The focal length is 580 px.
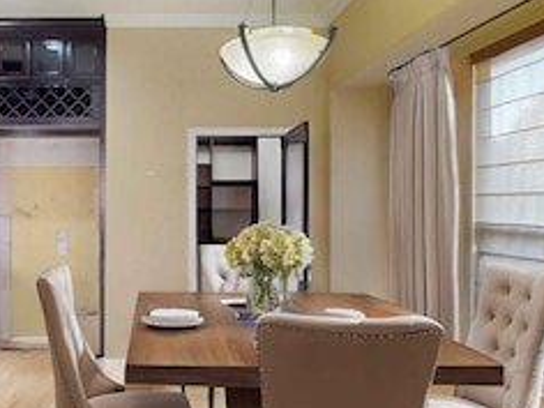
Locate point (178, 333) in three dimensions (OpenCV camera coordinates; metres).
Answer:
(-0.39, 0.51, 2.26)

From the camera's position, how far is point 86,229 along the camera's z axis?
5.21 metres

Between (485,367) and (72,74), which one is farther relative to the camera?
(72,74)

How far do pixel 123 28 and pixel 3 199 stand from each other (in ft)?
6.48

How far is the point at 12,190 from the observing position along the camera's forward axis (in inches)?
200

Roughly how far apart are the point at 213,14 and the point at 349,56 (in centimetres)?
116

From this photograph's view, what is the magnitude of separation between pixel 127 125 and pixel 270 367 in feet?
11.4

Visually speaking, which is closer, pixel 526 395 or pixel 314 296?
pixel 526 395

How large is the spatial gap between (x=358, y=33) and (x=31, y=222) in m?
3.28

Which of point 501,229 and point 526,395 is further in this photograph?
point 501,229

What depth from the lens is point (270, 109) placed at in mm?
4806

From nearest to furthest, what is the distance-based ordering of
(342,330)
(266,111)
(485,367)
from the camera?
(342,330) → (485,367) → (266,111)

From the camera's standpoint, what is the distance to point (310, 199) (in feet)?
15.4

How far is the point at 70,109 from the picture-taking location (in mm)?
4563

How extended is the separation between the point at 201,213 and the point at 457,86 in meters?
2.48

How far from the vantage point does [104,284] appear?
4.53m

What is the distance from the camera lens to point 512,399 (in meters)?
2.34

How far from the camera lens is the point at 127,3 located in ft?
13.8

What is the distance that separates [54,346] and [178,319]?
1.80 ft

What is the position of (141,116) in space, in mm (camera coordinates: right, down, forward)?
(-1095, -714, 4610)

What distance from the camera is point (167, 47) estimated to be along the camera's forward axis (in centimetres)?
463

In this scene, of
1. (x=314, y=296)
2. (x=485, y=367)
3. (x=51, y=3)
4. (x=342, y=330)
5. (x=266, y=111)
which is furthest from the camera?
(x=266, y=111)

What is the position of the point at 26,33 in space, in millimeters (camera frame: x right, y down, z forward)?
(-2022, -1395, 4438)
